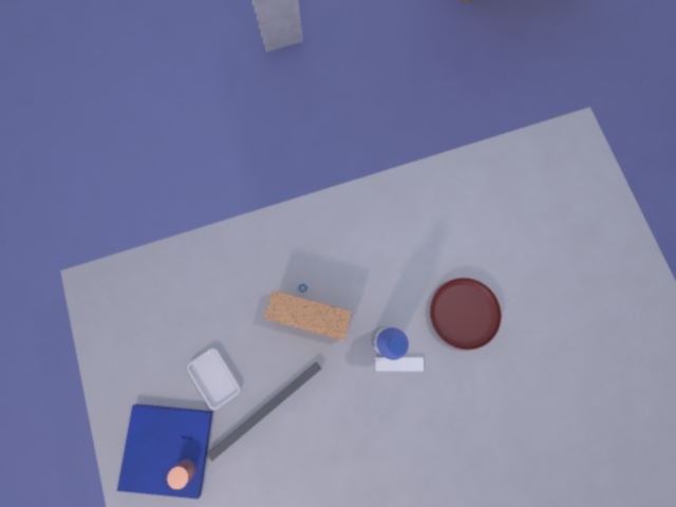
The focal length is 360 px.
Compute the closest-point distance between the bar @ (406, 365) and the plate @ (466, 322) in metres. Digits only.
0.052
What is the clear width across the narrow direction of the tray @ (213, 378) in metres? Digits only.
0.060
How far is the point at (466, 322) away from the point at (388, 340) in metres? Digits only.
0.227
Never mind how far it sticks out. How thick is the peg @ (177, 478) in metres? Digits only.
0.037
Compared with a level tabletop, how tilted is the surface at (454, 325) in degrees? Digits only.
0
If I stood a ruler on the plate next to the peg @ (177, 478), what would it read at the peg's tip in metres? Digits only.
0.034
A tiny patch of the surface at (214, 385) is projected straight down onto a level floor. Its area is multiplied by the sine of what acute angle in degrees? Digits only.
90
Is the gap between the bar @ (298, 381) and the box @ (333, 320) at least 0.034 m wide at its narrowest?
yes
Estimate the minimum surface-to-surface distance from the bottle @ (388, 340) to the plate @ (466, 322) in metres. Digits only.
0.071
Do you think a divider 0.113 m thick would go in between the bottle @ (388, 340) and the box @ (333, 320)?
no
